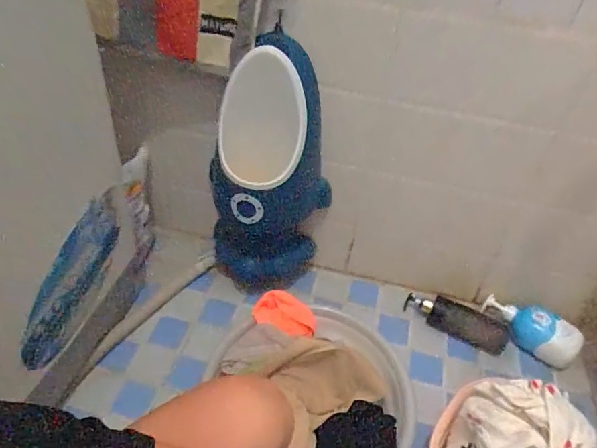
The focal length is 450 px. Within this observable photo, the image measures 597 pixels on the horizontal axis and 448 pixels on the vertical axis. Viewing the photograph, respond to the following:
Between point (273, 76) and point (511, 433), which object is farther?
point (273, 76)

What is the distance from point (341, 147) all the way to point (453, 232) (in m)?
0.321

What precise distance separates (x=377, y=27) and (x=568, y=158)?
426mm

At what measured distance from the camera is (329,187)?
39.70 inches

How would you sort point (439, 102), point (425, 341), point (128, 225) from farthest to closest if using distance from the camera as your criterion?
point (425, 341), point (128, 225), point (439, 102)

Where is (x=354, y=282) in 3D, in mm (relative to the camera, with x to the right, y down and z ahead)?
(137, 142, 1092)

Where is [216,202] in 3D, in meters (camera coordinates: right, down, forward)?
(-0.197, -0.052, 1.083)

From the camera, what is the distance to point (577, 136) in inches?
31.48

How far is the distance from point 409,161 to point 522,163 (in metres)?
0.211

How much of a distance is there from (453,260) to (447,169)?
23.6 centimetres

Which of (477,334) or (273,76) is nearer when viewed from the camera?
(273,76)

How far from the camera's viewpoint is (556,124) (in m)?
0.795

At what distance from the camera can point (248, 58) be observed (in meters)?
0.806

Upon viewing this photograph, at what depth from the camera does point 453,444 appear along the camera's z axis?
29.02 inches

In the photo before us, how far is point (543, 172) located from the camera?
85.9 centimetres

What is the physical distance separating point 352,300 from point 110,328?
539 millimetres

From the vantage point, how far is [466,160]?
889 mm

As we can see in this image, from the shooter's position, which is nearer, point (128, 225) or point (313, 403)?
point (313, 403)

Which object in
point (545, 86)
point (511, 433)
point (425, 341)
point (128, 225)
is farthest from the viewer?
point (425, 341)

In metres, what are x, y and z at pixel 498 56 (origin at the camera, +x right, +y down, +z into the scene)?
(0.329, -0.276, 0.742)

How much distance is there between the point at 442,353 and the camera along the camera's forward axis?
3.322 ft

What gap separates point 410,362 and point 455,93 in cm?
54.6

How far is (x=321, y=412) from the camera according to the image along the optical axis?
752 mm
